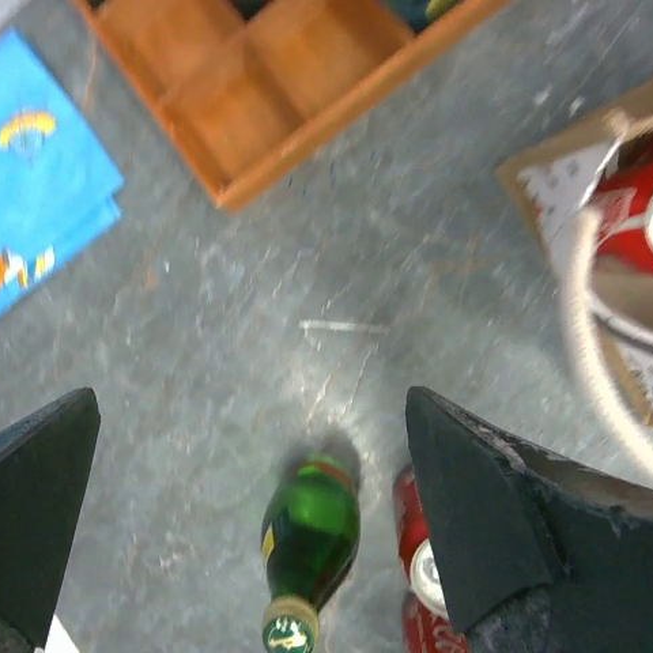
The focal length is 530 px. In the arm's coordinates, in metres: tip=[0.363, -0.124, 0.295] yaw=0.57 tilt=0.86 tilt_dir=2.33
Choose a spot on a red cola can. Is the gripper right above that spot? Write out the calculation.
Red cola can: pixel (414, 540)
Spot straight below the gripper: (326, 334)
Offset right in the picture ≈ 0.061 m
Offset up in the picture ≈ -0.116 m
Picture right, in the arm's axes = (cos(yaw), sin(yaw)) = (cos(0.57), sin(0.57)) = (0.842, 0.540)
Picture up, in the arm's axes = (-sin(yaw), cos(yaw)) = (-0.540, 0.842)
Move = offset right * picture right + offset up * picture up = 0.061 * (0.842, 0.540) + (-0.116) * (-0.540, 0.842) = (0.114, -0.065) m
Goal = tip + move = (0.363, -0.124) + (0.114, -0.065) = (0.477, -0.189) m
Length of the move = sqrt(0.114^2 + (-0.065)^2) = 0.131 m
Lined up (within 0.02 m)? 0.131 >= 0.02, so no
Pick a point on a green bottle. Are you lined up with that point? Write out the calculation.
Green bottle: pixel (310, 527)
Spot straight below the gripper: (326, 334)
Offset right in the picture ≈ -0.001 m
Offset up in the picture ≈ -0.112 m
Picture right, in the arm's axes = (cos(yaw), sin(yaw)) = (cos(0.57), sin(0.57)) = (0.842, 0.540)
Picture up, in the arm's axes = (-sin(yaw), cos(yaw)) = (-0.540, 0.842)
Move = offset right * picture right + offset up * picture up = -0.001 * (0.842, 0.540) + (-0.112) * (-0.540, 0.842) = (0.060, -0.095) m
Goal = tip + move = (0.363, -0.124) + (0.060, -0.095) = (0.423, -0.219) m
Length of the move = sqrt(0.060^2 + (-0.095)^2) = 0.112 m
Lined up (within 0.02 m)? 0.112 >= 0.02, so no
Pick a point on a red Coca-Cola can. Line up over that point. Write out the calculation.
Red Coca-Cola can: pixel (429, 633)
Spot straight below the gripper: (326, 334)
Offset right in the picture ≈ 0.076 m
Offset up in the picture ≈ -0.202 m
Picture right, in the arm's axes = (cos(yaw), sin(yaw)) = (cos(0.57), sin(0.57)) = (0.842, 0.540)
Picture up, in the arm's axes = (-sin(yaw), cos(yaw)) = (-0.540, 0.842)
Move = offset right * picture right + offset up * picture up = 0.076 * (0.842, 0.540) + (-0.202) * (-0.540, 0.842) = (0.173, -0.129) m
Goal = tip + move = (0.363, -0.124) + (0.173, -0.129) = (0.536, -0.253) m
Length of the move = sqrt(0.173^2 + (-0.129)^2) = 0.216 m
Lined up before the move (within 0.02 m)? 0.216 >= 0.02, so no
